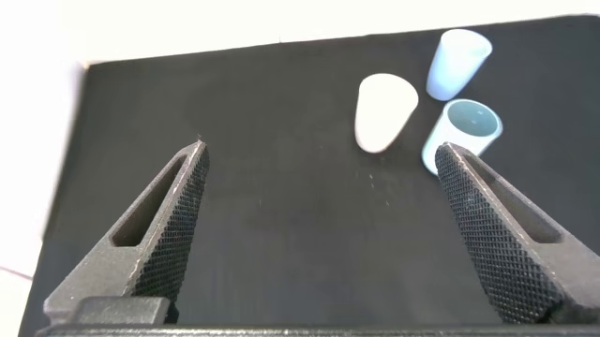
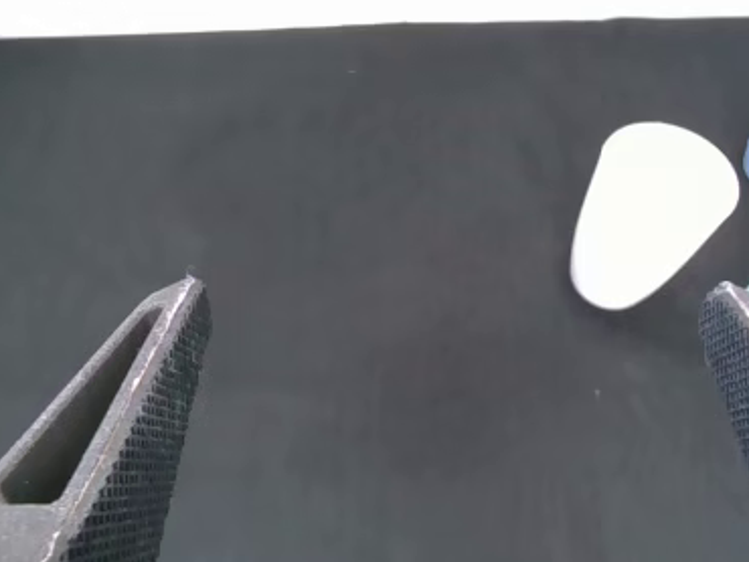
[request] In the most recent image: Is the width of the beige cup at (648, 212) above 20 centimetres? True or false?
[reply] False.
